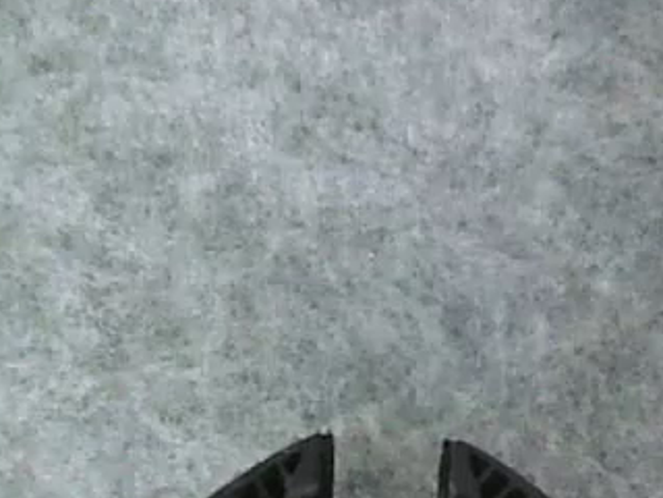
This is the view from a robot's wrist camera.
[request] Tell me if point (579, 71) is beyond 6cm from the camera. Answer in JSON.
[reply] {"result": true}
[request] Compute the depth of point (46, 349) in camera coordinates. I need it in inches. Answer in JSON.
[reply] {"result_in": 5.5}
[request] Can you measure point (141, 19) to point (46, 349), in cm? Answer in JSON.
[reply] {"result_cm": 5.1}
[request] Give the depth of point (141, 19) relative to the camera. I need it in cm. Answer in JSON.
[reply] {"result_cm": 14.7}
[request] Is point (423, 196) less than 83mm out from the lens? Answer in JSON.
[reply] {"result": false}
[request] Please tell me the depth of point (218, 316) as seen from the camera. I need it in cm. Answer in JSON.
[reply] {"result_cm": 14.0}
